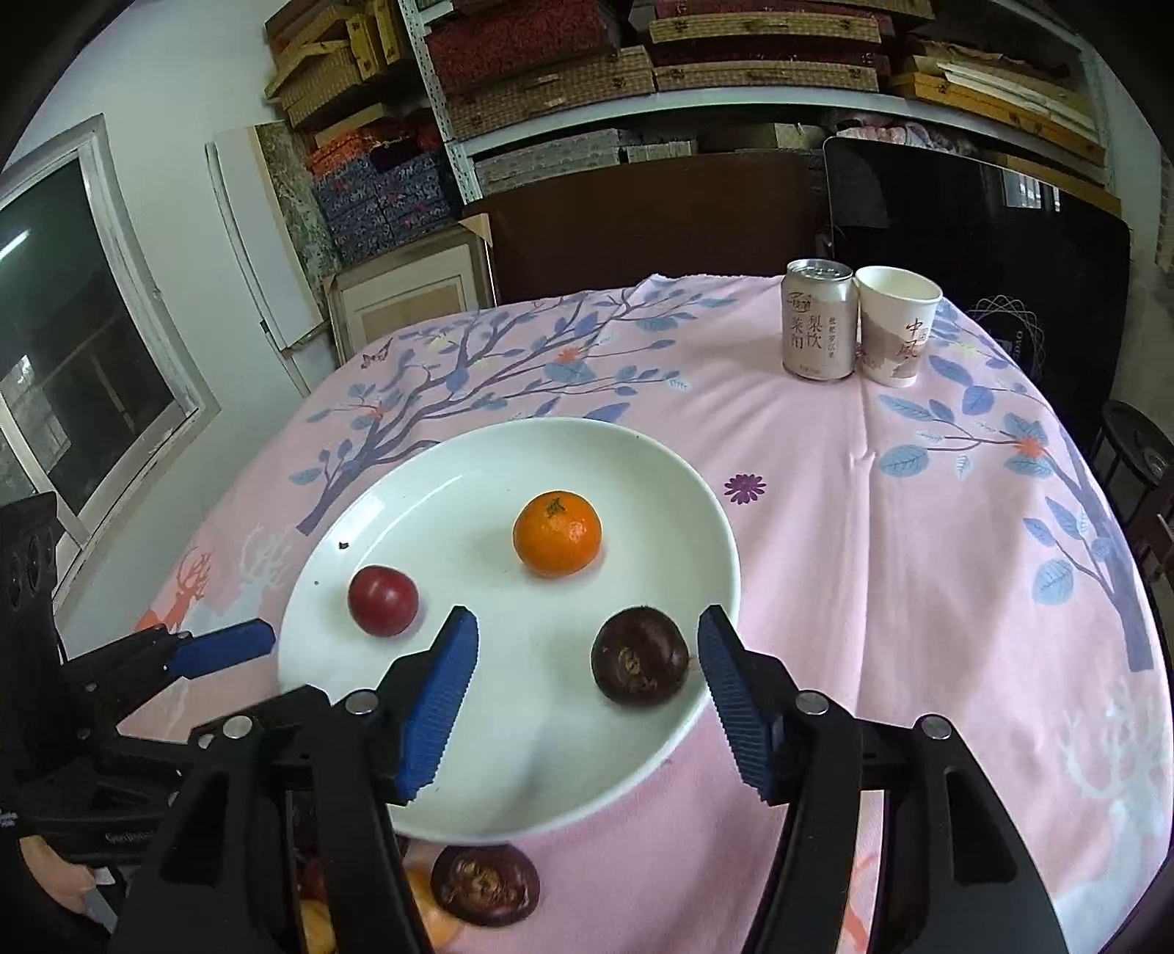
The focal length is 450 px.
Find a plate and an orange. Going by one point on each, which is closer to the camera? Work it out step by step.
Plate: at (540, 750), depth ≈ 17.7 cm
Orange: at (556, 528), depth ≈ 22.2 cm
Compare the depths: 17.7 < 22.2
Closer: plate
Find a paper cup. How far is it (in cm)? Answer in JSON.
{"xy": [899, 303], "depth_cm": 24.6}
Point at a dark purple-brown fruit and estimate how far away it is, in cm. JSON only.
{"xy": [637, 654], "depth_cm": 17.8}
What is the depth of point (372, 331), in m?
1.258
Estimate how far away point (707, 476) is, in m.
0.283
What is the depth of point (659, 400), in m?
0.355
